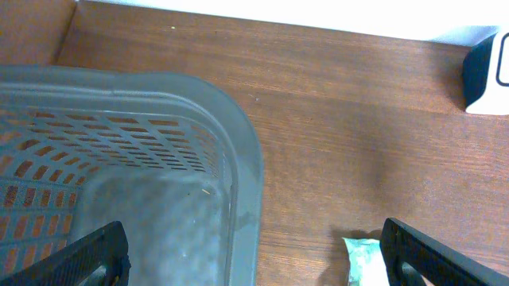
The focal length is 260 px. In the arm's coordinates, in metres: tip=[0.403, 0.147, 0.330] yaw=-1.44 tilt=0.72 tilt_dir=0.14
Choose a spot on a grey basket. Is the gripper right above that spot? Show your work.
Grey basket: pixel (131, 150)
Going straight down, the gripper lands at: (254, 227)
Gap right in the image ≈ -0.155 m
Gap up in the image ≈ 0.082 m
Image right, in the arm's axes = (cos(yaw), sin(yaw)) = (cos(-1.44), sin(-1.44)) = (0.130, -0.991)
Image up, in the arm's axes = (-sin(yaw), cos(yaw)) = (0.991, 0.130)
Move = gap right × image right + gap up × image up = -0.155 × (0.130, -0.991) + 0.082 × (0.991, 0.130) = (0.061, 0.164) m
Goal = tip + move = (0.403, 0.147) + (0.061, 0.164) = (0.464, 0.311) m
Distance to move = √(0.061² + 0.164²) = 0.175 m
Lined up (within 0.02 m)? 0.175 ≥ 0.02, so no
